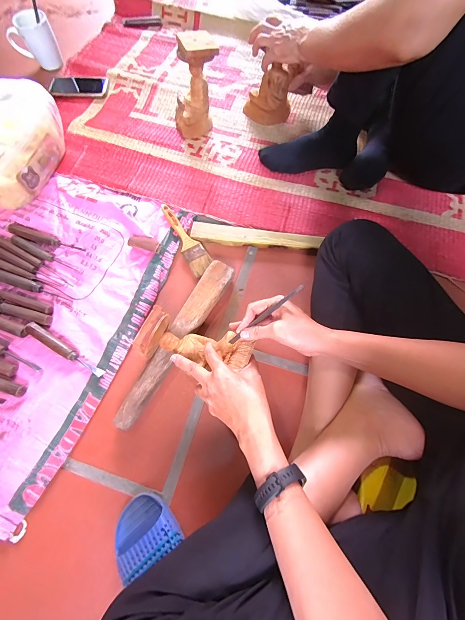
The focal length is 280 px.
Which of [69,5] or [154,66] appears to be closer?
[154,66]

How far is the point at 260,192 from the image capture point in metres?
0.645

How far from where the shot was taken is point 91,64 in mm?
803

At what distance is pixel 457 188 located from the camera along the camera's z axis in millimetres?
560

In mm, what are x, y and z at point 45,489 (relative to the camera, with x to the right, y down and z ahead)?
(-286, 276, 428)

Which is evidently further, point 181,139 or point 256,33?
point 181,139

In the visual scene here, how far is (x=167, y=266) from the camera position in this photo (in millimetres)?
568

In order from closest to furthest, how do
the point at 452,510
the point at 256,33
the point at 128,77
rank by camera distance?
1. the point at 452,510
2. the point at 256,33
3. the point at 128,77

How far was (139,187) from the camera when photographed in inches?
25.21

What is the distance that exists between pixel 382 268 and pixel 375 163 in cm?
36.0

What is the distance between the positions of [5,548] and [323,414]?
19.65 inches

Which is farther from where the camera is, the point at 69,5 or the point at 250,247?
the point at 69,5

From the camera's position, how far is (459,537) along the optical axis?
1.006 feet

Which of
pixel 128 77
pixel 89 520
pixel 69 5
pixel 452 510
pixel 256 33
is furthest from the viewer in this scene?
pixel 69 5

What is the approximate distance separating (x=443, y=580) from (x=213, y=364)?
1.094 ft

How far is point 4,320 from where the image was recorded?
1.713ft

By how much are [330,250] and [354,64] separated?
11.11 inches

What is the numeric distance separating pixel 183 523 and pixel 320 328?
1.140 feet

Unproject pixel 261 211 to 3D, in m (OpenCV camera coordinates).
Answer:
(0.064, -0.219, 0.621)

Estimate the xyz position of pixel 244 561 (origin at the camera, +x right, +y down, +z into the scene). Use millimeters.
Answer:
(12, 259, 288)

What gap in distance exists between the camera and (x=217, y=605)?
26.5 cm

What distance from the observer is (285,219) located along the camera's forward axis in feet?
2.014

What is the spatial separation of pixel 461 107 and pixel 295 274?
369mm
